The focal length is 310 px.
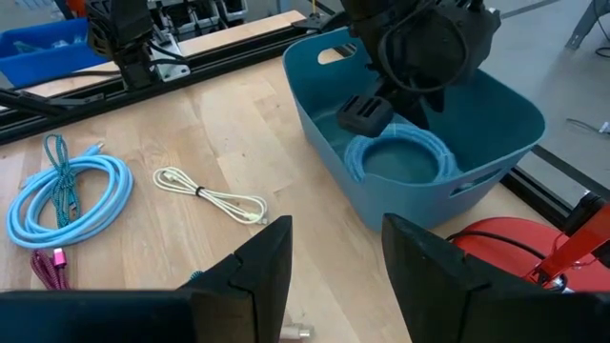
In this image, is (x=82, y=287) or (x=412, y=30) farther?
(x=82, y=287)

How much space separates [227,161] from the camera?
435mm

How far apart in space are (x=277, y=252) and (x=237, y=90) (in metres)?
0.515

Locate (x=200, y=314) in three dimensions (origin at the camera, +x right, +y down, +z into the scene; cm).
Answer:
(-1.3, 1.7, 3.7)

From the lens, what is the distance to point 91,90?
0.546 m

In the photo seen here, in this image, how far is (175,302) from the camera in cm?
3.4

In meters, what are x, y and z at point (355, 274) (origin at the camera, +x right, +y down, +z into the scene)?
(0.051, 0.104, 0.315)

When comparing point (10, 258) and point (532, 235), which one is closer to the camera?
point (532, 235)

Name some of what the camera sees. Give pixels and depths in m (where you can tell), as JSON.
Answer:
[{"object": "light-blue coiled USB cable", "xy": [400, 156]}, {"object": "teal bin", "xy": [400, 206], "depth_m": 0.273}]

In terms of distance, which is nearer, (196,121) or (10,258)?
(10,258)

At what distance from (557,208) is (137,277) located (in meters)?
0.455

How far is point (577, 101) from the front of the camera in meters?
1.801

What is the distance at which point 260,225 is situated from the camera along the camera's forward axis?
0.362m

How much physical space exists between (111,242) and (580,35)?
293.7 cm

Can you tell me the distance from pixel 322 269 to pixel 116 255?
236 millimetres

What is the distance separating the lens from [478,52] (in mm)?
253

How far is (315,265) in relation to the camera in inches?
12.80

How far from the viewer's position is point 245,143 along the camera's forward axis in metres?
0.456
